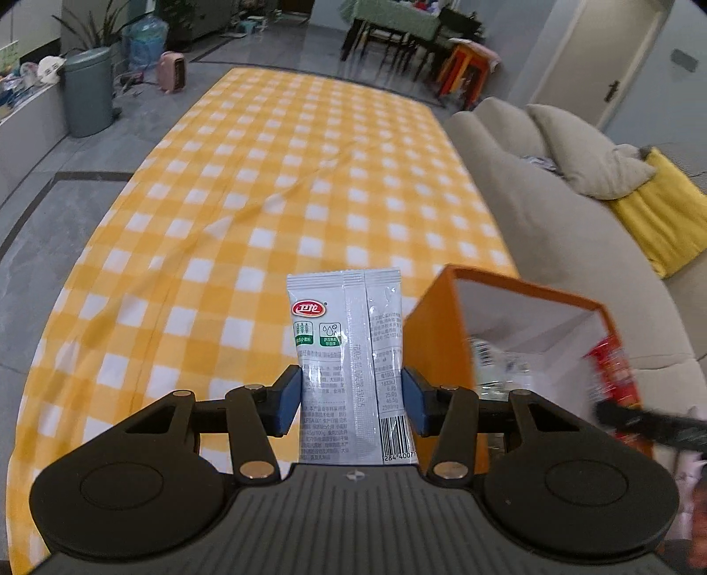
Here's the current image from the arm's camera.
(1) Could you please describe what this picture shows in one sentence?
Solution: A black gripper holds a silvery-white packet above a table with a yellow and white checked cloth, beside an open orange box, with a beige sofa and a tiled room behind.
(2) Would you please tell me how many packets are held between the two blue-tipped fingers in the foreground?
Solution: There is one packet between the fingers.
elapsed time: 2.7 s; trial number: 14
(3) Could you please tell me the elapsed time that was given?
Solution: 2.7 s
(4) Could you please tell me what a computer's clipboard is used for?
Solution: It temporarily holds copied or cut data so that it can be pasted elsewhere.
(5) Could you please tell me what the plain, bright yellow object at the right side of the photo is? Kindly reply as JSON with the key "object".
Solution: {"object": "cushion"}
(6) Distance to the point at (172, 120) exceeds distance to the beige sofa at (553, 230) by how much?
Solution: around 0.560 meters
